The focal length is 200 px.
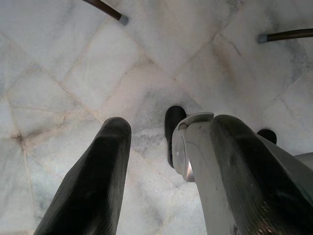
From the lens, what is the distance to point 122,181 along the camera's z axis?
0.278 feet

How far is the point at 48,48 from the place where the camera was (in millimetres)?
624

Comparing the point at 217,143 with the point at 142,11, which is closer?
the point at 217,143

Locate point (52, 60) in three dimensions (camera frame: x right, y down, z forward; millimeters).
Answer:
(-332, -178, 626)

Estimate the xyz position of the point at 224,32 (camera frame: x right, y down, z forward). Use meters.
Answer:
(0.203, -0.260, 0.612)

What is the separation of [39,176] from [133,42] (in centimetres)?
53.4

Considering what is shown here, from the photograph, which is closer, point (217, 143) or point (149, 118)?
point (217, 143)

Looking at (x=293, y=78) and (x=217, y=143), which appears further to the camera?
(x=293, y=78)

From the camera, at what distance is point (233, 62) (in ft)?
2.034

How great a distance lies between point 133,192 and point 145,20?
0.551 m

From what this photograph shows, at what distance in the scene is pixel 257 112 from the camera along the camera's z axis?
634 mm

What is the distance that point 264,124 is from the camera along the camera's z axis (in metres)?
0.638

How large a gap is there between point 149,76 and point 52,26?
34.2cm

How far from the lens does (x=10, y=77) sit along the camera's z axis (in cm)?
63.2

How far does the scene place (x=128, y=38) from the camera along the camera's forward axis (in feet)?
2.043

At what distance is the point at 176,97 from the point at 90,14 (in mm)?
375

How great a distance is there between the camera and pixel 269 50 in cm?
61.6

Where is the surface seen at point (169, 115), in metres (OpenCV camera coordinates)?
(0.034, -0.005, 0.615)

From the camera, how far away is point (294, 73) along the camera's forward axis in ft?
2.054

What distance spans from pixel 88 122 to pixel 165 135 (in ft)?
0.811

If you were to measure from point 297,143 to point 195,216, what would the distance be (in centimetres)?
41.1
